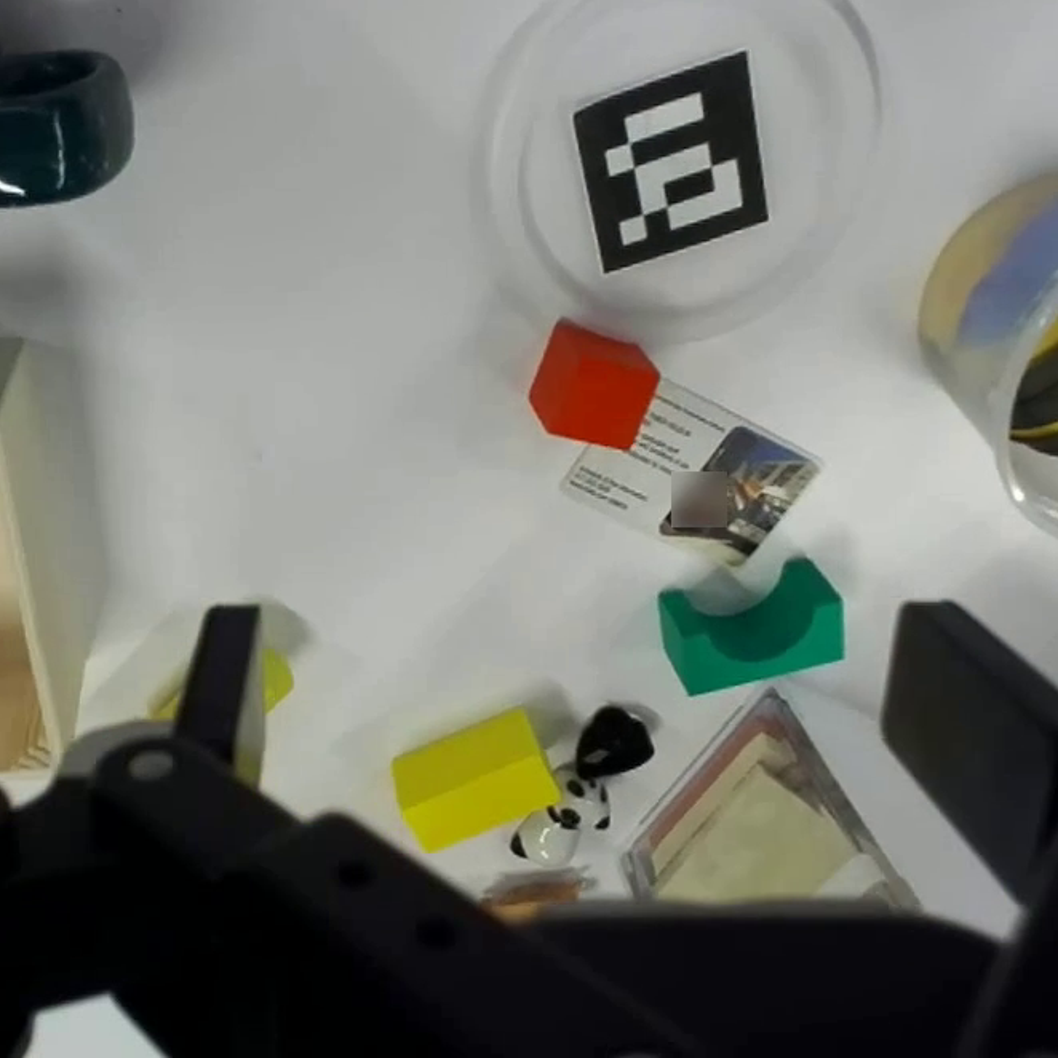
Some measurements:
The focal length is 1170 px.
the yellow block max extent: 6 centimetres
range to the red cube: 37 centimetres
the yellow block distance from viewpoint: 46 centimetres
the red cube aperture needed: 4 centimetres
farther item, the printed card vs the marker: the printed card
width (the yellow block): 4 centimetres
